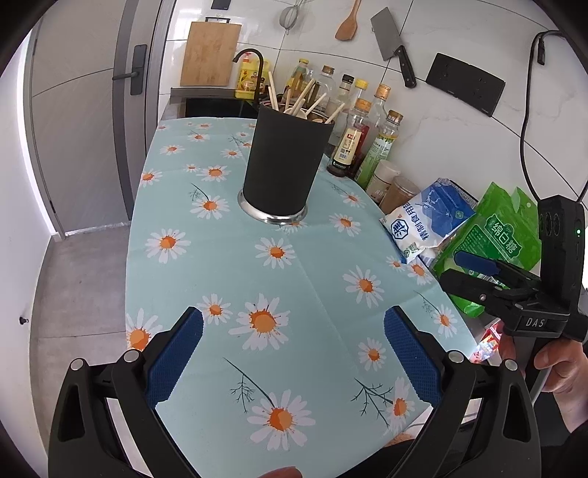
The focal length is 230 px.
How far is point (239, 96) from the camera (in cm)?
95.4
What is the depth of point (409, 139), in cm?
43.1
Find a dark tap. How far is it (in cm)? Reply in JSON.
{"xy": [260, 72], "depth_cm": 82.4}
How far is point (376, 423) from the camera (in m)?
0.173
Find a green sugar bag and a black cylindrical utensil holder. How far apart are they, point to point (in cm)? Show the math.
Green sugar bag: pixel (484, 231), depth ~ 28.3 cm
Black cylindrical utensil holder: pixel (289, 145), depth ~ 26.5 cm
Offset in the image plane ~ 34.2 cm
Depth offset = 28.3 - 26.5 = 1.8 cm
Distance = sqrt(offset in the image plane**2 + depth offset**2) = sqrt(34.2**2 + 1.8**2) = 34.2 cm
